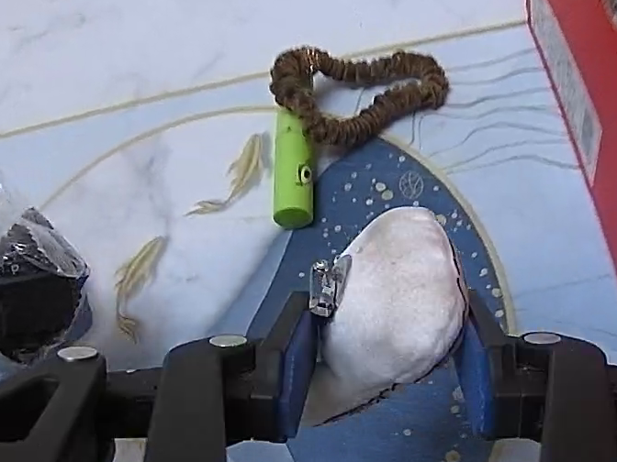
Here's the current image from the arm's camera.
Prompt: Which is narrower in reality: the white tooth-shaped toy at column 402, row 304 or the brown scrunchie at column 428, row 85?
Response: the white tooth-shaped toy

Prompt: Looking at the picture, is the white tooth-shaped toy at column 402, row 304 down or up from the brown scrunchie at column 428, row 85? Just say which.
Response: down

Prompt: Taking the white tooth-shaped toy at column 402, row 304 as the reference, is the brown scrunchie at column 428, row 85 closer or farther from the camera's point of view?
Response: farther

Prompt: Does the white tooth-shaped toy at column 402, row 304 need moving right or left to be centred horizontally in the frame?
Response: left

